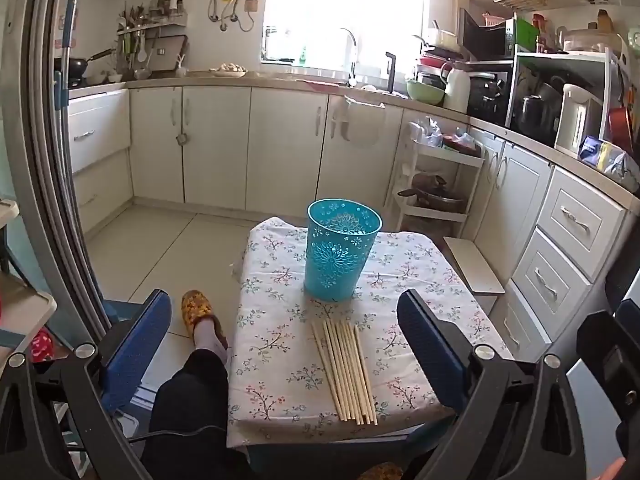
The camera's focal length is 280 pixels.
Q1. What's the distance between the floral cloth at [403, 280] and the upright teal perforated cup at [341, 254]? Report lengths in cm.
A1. 22.5 cm

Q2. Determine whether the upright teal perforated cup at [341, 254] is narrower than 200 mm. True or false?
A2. true

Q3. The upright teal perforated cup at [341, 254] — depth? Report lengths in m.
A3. 0.440 m

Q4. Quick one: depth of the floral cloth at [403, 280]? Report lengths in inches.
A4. 22.2 in

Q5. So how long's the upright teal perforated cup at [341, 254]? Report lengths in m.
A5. 0.192 m

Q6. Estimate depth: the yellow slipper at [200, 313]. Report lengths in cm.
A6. 85.8 cm

